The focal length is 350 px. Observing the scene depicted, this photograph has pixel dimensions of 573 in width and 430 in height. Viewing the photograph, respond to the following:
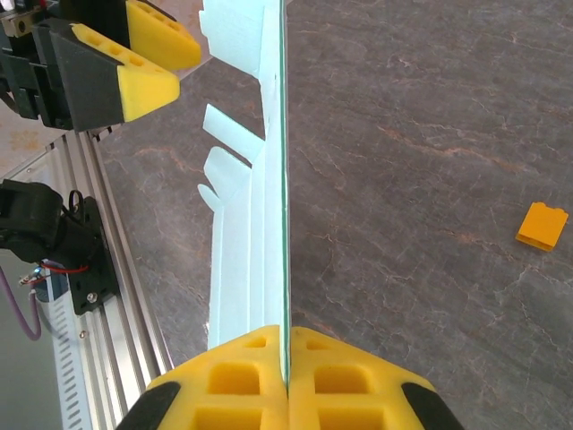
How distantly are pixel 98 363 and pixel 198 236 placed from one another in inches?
8.14

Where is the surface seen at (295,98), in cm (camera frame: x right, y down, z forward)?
(0.9, -17.6, 54.6)

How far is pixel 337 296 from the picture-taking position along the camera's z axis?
1.280 feet

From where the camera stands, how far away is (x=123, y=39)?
268 millimetres

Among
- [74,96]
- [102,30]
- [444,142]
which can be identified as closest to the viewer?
[74,96]

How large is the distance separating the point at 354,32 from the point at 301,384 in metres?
0.61

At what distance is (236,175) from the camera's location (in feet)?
0.87

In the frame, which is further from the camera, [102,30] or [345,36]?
[345,36]

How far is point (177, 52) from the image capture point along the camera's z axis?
27.5 centimetres

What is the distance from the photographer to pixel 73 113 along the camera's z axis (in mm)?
213

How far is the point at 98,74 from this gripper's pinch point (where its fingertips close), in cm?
18.8

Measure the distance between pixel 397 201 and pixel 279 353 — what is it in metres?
0.37

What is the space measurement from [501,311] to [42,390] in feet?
1.86

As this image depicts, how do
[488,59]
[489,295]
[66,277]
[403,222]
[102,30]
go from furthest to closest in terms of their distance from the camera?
[66,277]
[488,59]
[403,222]
[489,295]
[102,30]

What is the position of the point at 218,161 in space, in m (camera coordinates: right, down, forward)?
(-0.058, -0.041, 0.283)

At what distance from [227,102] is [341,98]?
198mm

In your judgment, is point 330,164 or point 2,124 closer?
point 330,164

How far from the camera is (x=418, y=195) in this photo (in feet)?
1.35

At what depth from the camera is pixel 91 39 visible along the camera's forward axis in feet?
0.65

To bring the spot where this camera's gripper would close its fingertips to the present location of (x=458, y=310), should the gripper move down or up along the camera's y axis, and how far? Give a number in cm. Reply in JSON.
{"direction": "down", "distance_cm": 6.2}

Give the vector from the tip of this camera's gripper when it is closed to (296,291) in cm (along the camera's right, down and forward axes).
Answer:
(0.7, 5.7, 31.4)

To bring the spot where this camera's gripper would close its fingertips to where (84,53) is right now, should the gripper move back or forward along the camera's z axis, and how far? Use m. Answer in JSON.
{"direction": "forward", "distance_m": 0.096}

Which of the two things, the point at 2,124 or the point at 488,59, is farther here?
the point at 2,124

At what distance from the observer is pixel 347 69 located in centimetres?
53.7

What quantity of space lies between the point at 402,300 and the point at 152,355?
30.7cm

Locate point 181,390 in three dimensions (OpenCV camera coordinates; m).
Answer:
(-0.019, 0.032, 0.062)

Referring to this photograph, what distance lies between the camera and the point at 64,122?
0.733ft
